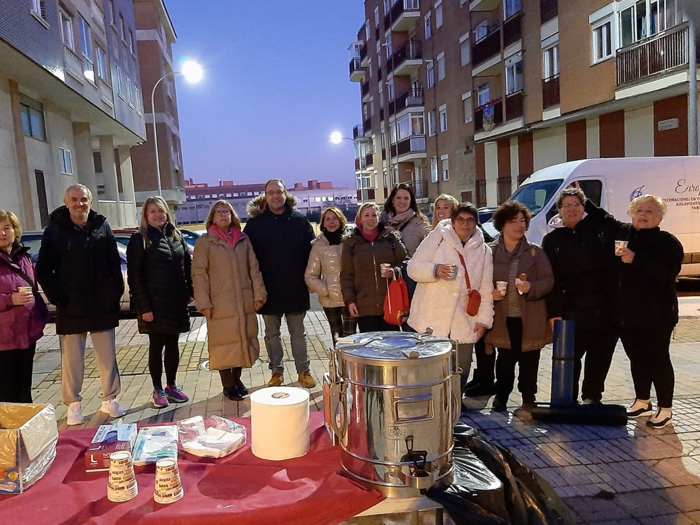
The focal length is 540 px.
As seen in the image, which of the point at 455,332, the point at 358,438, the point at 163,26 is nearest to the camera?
the point at 358,438

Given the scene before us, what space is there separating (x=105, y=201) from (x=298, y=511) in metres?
25.1

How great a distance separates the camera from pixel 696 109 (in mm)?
15221

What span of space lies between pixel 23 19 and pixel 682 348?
16243 mm

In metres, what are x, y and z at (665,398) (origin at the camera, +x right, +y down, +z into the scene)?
(2.53, 1.09, 4.42)

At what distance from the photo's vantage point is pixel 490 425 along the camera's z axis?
4.50 meters

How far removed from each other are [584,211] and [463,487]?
127 inches

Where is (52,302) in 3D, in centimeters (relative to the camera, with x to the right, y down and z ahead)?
(-246, 33, 433)

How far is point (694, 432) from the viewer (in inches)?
171

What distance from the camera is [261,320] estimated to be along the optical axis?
926 cm

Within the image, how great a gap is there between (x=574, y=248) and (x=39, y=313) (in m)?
4.33

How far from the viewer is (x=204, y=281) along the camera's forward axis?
4.81 m

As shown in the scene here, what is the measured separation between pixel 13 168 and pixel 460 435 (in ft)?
55.3

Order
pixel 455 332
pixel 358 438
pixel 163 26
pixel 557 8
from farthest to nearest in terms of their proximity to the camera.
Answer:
1. pixel 163 26
2. pixel 557 8
3. pixel 455 332
4. pixel 358 438

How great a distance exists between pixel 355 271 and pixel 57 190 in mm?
17139

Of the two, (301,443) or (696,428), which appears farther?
(696,428)

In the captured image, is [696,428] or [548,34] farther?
[548,34]

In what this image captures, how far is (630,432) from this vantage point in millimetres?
4378

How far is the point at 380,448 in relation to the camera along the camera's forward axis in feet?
6.37

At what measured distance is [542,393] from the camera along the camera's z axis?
5.46 meters

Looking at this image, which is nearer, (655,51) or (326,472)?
(326,472)

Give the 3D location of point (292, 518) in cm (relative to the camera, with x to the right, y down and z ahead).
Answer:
(-20, 88, 185)

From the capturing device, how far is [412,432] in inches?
76.2
